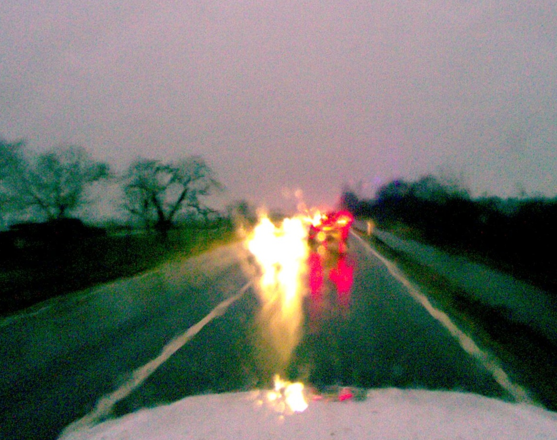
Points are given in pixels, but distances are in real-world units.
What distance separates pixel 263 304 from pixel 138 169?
39.8 meters

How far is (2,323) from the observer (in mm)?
7907

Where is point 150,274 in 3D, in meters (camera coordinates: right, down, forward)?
(-3.54, 1.51, 13.78)

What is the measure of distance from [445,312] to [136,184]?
3879cm

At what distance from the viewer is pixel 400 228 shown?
40722 mm

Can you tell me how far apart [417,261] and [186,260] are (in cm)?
832

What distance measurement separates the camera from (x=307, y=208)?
1893 cm

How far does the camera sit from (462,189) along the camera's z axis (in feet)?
77.4

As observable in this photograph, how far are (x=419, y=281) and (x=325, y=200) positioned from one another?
347 inches

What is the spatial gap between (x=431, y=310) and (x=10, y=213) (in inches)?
1276

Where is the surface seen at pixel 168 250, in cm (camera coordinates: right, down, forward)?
(-617, 172, 2779)

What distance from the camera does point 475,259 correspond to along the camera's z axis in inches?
599

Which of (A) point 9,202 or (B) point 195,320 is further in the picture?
(A) point 9,202

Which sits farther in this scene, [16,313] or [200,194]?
[200,194]

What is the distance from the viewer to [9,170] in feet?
124

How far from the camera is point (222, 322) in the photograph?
691 centimetres

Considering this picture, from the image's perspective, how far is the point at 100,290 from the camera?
36.2ft

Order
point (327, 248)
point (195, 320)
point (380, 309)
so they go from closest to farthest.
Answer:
point (195, 320)
point (380, 309)
point (327, 248)

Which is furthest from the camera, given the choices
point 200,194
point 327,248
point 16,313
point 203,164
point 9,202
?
point 200,194

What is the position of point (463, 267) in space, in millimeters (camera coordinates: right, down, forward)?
(5358, 1376, 13108)

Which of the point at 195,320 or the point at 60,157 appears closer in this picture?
the point at 195,320

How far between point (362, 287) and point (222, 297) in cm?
296

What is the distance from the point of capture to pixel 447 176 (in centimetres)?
2516
